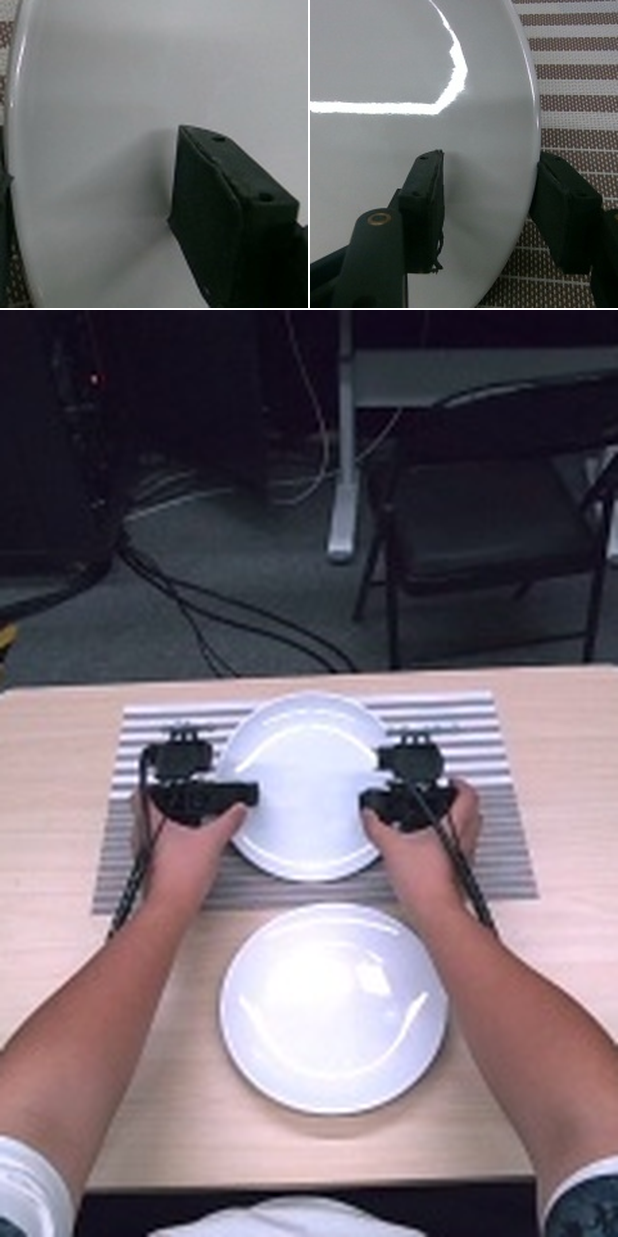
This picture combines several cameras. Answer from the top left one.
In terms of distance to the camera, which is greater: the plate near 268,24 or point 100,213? plate near 268,24
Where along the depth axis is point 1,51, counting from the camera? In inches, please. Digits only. 6.0
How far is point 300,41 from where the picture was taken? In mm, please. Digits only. 129
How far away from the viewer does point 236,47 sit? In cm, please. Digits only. 12.1
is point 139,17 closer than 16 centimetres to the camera yep
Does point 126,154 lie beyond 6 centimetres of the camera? yep
